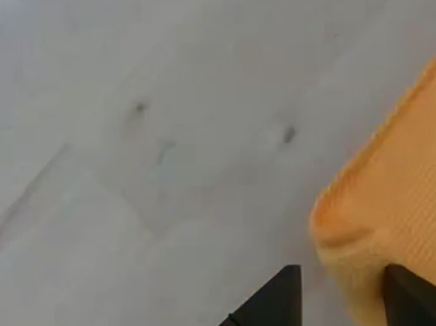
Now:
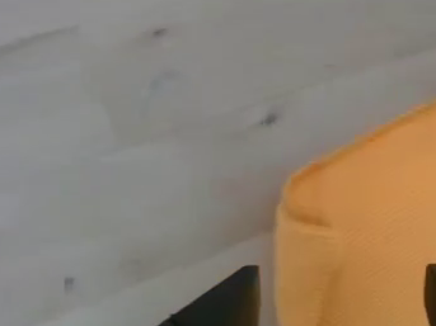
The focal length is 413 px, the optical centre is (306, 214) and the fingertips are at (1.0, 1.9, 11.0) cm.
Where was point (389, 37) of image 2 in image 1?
out of view
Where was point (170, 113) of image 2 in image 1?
[186, 183]
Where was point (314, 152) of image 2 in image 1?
[345, 155]
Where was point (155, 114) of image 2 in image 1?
[173, 192]
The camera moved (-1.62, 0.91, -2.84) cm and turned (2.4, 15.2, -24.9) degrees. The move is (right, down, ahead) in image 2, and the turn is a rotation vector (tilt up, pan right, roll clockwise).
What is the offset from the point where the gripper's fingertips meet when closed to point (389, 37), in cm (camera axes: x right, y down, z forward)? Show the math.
Match in image 1: out of view, so can't triangulate
Depth ≈ 16.9 cm
Right of the camera = (x - centre x) × depth / focal length = (389 - 306) × 16.9 / 413 = 3.4 cm
Down from the camera = (y - centre y) × depth / focal length = (37 - 214) × 16.9 / 413 = -7.2 cm
From the fingertips = (right, down, depth) - fingertips = (3.4, -7.2, 16.9) - (1.0, 1.9, 11.0) = (2.4, -9.1, 5.9) cm
Between the fingers? no
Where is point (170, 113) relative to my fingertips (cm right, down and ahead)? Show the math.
Match in image 1: (186, 183)
Lens distortion: small
With the camera's turn undone = (186, 183) rotated by (-2.4, -15.2, 24.9) degrees = (83, 119)
Parallax in x = 83 - 170 = -87 px
Pixels from centre = 83 - 306 = -223 px
Depth = (focal length × move right - pixels from centre × move ahead) / parallax = (413 × (-1.62) - (-223) × (-2.84)) / (-87) = (-669.06 - 633.32) / (-87) = -1302.38 / (-87) = 15.0 cm
Right of the camera = (x - centre x) × depth / focal length = (170 - 306) × 15.0 / 413 = -4.9 cm
Down from the camera = (y - centre y) × depth / focal length = (113 - 214) × 15.0 / 413 = -3.7 cm
From the fingertips = (right, down, depth) - fingertips = (-4.9, -3.7, 15.0) - (1.0, 1.9, 11.0) = (-5.9, -5.6, 4.0) cm
Between the fingers? no
